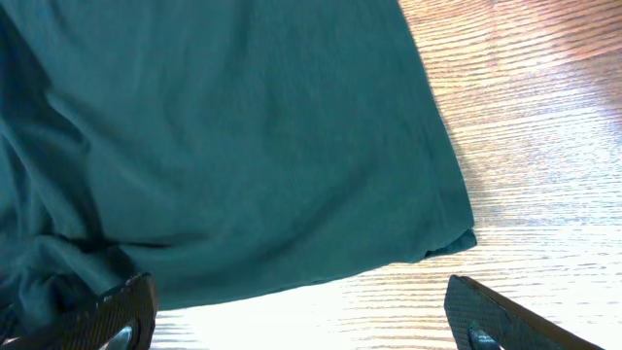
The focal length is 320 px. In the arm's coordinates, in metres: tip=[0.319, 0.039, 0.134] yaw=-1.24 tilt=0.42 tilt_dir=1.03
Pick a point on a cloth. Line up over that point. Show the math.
Cloth: at (227, 158)
Where the gripper would land: (363, 201)
Gap right in the image ≈ -0.114 m
Gap up in the image ≈ 0.029 m
Image right, in the arm's axes = (cos(yaw), sin(yaw)) = (cos(-1.24), sin(-1.24)) = (0.325, -0.946)
Image up, in the arm's axes = (-sin(yaw), cos(yaw)) = (0.946, 0.325)
Move = gap right × image right + gap up × image up = -0.114 × (0.325, -0.946) + 0.029 × (0.946, 0.325) = (-0.010, 0.117) m
Target = tip + move = (0.319, 0.039) + (-0.010, 0.117) = (0.309, 0.156) m
Length of the move = √((-0.010)² + 0.117²) = 0.117 m
Lined up already (within 0.02 m)? 0.117 ≥ 0.02, so no
